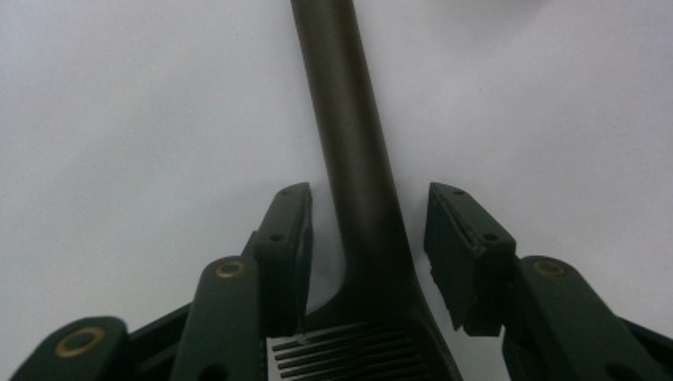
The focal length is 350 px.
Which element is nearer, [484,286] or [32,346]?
[484,286]

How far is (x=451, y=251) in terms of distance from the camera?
79 mm

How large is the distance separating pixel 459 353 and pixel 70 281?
0.406 feet

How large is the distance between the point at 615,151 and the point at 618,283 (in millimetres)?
44

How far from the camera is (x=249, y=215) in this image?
0.111m

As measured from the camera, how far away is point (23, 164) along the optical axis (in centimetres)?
11.2

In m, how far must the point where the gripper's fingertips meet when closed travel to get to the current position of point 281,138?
0.037

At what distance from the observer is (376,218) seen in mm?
99

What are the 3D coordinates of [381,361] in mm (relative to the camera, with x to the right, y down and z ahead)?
(13, 48, 97)

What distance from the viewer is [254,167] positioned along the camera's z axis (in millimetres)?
113

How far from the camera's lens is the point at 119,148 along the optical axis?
11.3 centimetres

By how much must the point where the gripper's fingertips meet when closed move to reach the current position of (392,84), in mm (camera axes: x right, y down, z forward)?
(9, -44, 4)

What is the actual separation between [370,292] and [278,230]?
0.039 metres

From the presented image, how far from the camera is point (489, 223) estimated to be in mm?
75

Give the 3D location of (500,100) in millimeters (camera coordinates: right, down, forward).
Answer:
(56, -31, 117)

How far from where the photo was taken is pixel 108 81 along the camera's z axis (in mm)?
116

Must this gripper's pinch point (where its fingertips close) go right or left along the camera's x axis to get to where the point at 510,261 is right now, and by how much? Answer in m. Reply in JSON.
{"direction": "right", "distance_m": 0.025}

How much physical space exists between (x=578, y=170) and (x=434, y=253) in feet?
0.216

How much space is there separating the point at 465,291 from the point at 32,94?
14.6 centimetres

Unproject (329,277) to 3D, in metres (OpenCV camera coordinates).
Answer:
(-0.002, 0.027, 0.109)

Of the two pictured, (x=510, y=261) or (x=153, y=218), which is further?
(x=153, y=218)

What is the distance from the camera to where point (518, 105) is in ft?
0.385

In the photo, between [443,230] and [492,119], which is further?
[492,119]

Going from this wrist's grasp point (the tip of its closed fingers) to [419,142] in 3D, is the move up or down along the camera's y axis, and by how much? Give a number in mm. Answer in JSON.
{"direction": "up", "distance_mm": 24}
